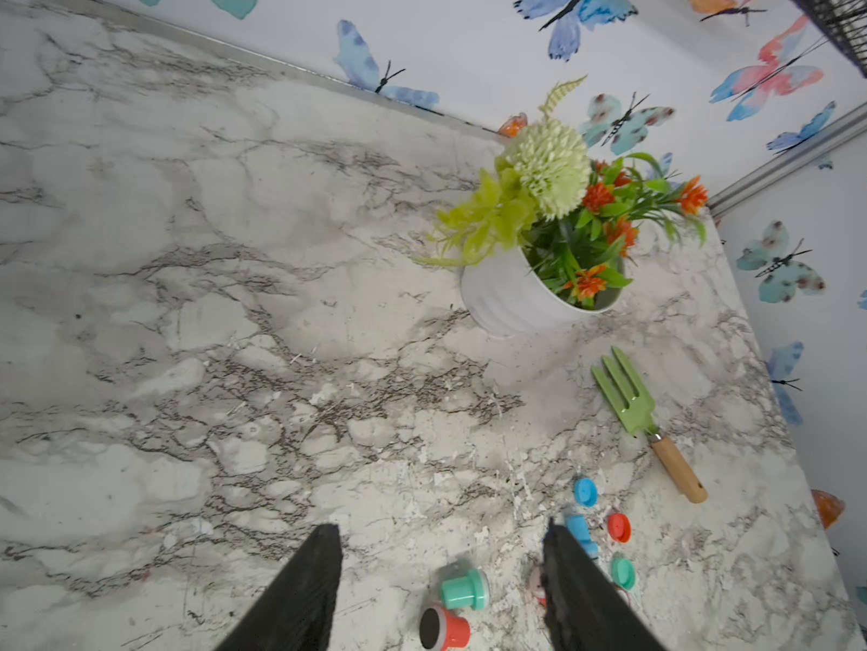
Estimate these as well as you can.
Would you be wrong to say the blue cap at (585, 492) is in neither the centre nor the left of the picture?
1: no
2: yes
1
Which way do you tap the coral stamp at (445, 627), right or left in this view, to open the gap between it and the teal cap at (622, 572)?
1: left
2: right
1
Panning a tight window horizontally from the teal stamp at (463, 588) toward the red cap at (619, 528): is that a pan to the right or left?
1: right
2: left
1
When painting this scene from back to front, would the coral stamp at (445, 627) be painted before the red cap at (619, 528)?
1: no
2: yes
1
If this photo were rotated a quarter turn clockwise, would the teal stamp at (463, 588) end up below or above the teal cap at (622, 572)?
1: below
2: above
2
